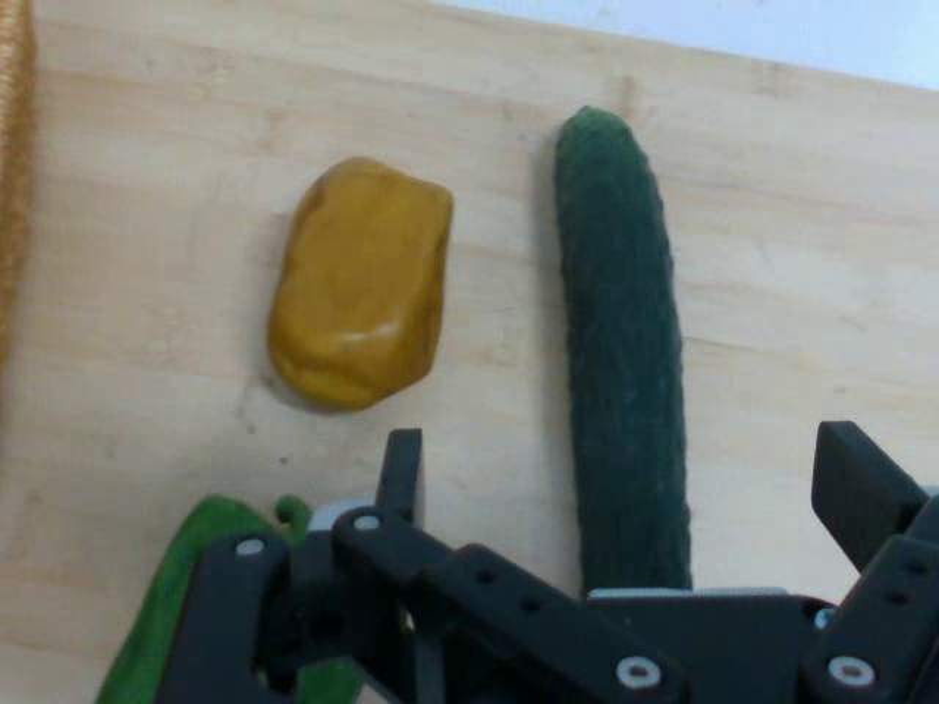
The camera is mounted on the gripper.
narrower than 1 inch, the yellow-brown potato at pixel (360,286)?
No
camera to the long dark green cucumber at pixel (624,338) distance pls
11.7 inches
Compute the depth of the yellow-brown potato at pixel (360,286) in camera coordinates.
11.2 inches
